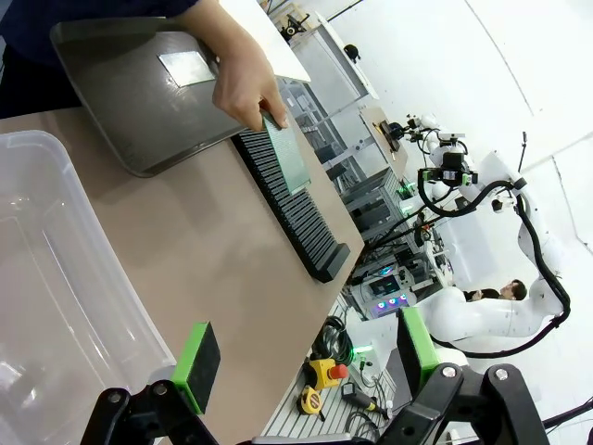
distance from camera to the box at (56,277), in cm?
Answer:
Estimated at 32.1 centimetres.
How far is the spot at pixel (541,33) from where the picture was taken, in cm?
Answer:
It's roughly 293.5 centimetres from the lens.
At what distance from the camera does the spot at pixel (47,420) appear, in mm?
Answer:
It's roughly 238 millimetres from the lens.
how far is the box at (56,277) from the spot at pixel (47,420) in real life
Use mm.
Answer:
Estimated: 167 millimetres.
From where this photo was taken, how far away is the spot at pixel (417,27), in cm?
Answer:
The camera is 358.8 centimetres from the spot at pixel (417,27).
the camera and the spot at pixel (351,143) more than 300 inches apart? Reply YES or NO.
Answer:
NO
